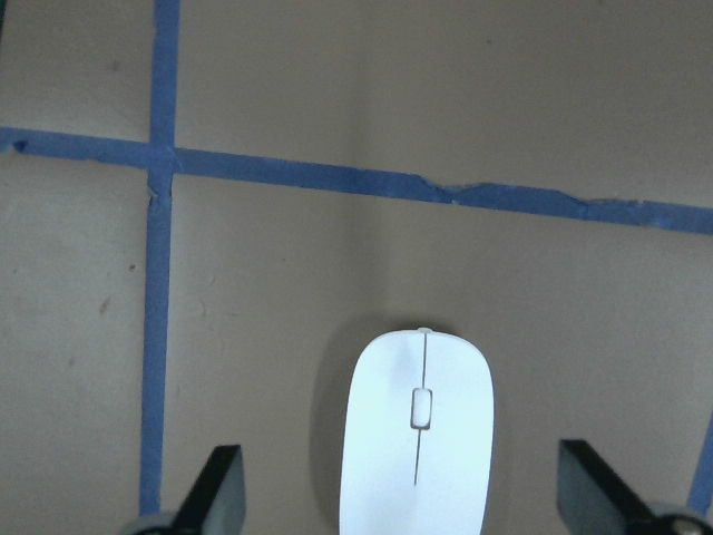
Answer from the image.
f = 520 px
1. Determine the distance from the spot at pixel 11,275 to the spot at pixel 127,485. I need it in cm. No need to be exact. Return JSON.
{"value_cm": 11}
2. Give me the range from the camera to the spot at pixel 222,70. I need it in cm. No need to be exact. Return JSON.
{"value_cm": 20}
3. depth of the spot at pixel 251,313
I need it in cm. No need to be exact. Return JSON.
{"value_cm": 22}
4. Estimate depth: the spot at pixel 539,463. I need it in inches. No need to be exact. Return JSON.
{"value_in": 9}
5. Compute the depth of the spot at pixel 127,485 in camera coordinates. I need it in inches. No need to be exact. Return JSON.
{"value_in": 9}
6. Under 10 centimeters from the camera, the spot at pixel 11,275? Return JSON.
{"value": false}
